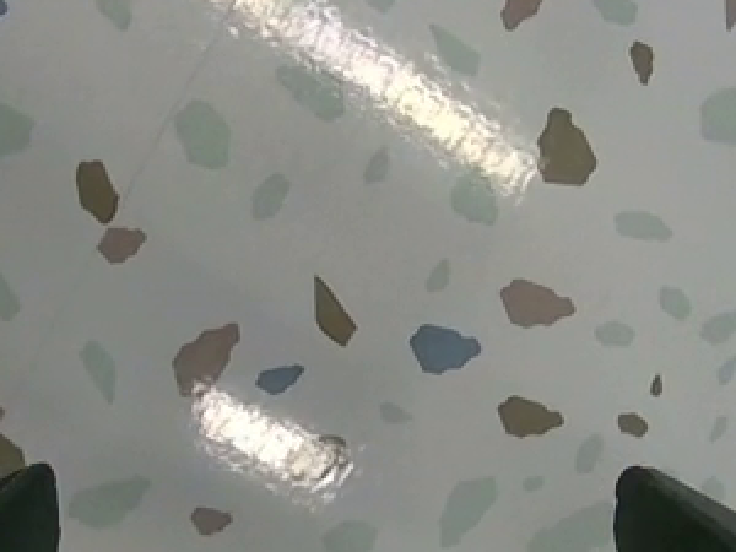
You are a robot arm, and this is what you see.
Prompt: From the camera, how far is the spot at [653, 540] in cm?
Response: I'd say 13.0 cm.

Prompt: From the camera, how far is the spot at [84, 300] in cm?
Response: I'd say 21.8 cm.

Prompt: From the camera, how far is the spot at [420, 391] in cm?
Response: I'd say 24.5 cm.

Prompt: From the camera, how far is the spot at [428, 413] in cm?
Response: I'd say 24.7 cm.

Prompt: From the camera, how far is the spot at [145, 337] in cm?
Response: I'd say 22.3 cm.

Prompt: From the camera, how far is the spot at [1, 109] in cm?
Response: I'd say 20.5 cm.

